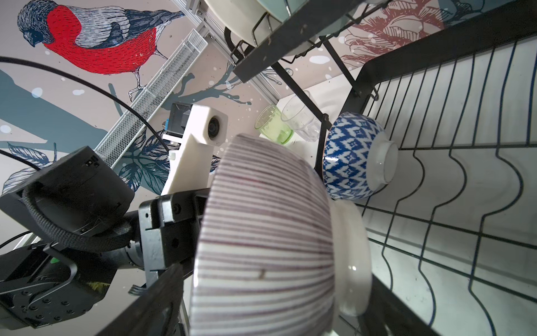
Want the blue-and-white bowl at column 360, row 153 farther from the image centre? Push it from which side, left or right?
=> left
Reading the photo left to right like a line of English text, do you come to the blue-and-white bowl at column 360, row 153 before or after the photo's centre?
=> after
